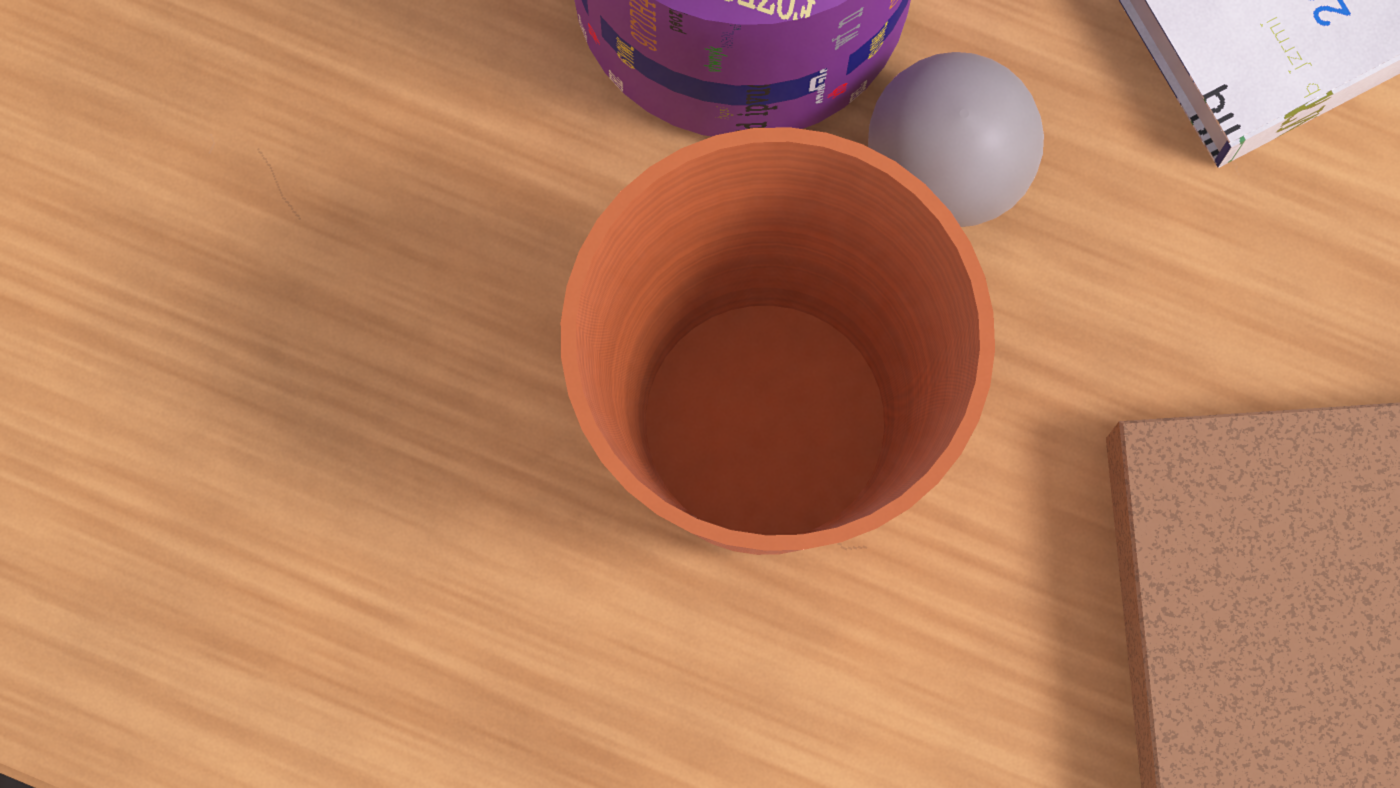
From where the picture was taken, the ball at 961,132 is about 0.618 m away.
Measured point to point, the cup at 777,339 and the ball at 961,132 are 0.066 m apart.
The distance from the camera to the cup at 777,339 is 0.644 m.
